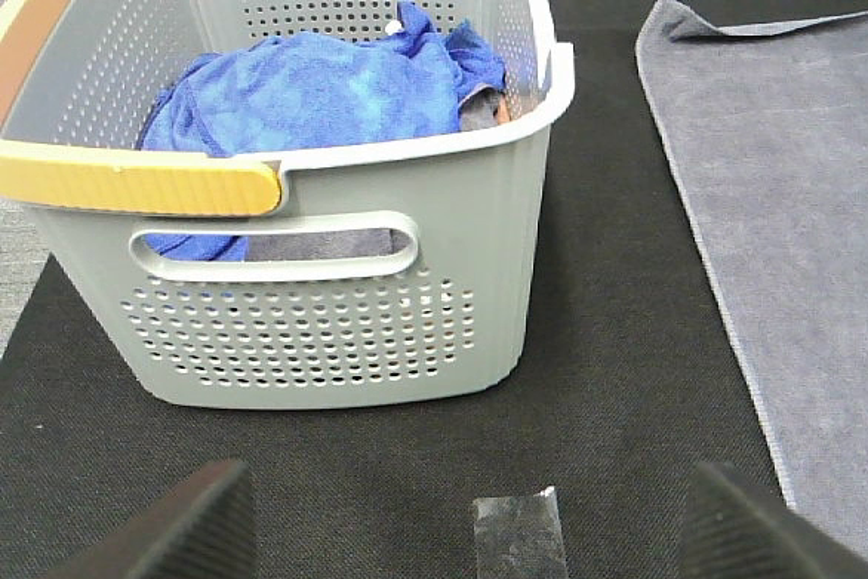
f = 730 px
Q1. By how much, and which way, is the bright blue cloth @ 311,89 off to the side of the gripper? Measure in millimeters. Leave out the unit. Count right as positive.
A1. -99

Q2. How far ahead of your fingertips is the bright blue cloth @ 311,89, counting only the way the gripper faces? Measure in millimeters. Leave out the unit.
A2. 404

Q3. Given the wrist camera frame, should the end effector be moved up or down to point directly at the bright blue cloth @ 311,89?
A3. up

